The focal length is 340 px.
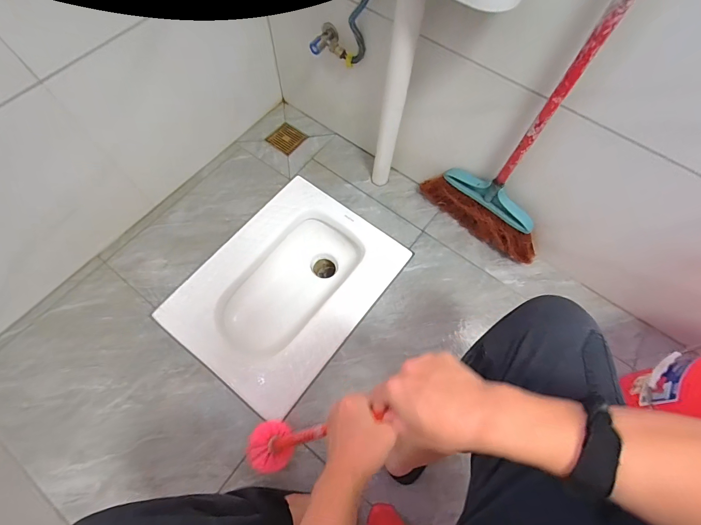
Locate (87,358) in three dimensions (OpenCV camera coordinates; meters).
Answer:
(-0.613, 0.223, 0.783)

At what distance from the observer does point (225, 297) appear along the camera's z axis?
86.3 cm

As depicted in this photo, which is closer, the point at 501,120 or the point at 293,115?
the point at 501,120

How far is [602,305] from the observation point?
0.86 m

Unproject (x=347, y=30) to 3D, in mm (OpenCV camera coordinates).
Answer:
(-6, -516, 746)

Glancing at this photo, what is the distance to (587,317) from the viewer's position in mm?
425

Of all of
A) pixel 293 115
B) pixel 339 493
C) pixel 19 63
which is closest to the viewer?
pixel 339 493

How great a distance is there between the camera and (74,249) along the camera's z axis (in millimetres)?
844

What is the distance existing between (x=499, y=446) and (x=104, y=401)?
83.8cm

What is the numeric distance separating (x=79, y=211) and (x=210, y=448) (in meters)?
0.63

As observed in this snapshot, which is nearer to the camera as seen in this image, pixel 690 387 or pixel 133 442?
pixel 690 387

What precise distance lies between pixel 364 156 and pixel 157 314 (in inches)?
28.36

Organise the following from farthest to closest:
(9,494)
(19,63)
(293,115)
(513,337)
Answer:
(293,115) → (9,494) → (19,63) → (513,337)

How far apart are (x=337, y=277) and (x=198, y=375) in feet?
1.51

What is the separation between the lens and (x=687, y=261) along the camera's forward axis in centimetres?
68.7

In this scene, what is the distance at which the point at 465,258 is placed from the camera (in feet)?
3.03

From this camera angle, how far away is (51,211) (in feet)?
2.48

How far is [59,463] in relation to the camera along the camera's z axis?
0.69 metres

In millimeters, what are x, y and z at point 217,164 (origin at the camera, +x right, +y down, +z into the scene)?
(-402, -296, 1014)

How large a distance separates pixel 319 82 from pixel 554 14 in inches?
24.11

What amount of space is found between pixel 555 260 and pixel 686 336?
0.32m

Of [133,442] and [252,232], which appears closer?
[133,442]

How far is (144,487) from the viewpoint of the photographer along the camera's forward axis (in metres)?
0.70
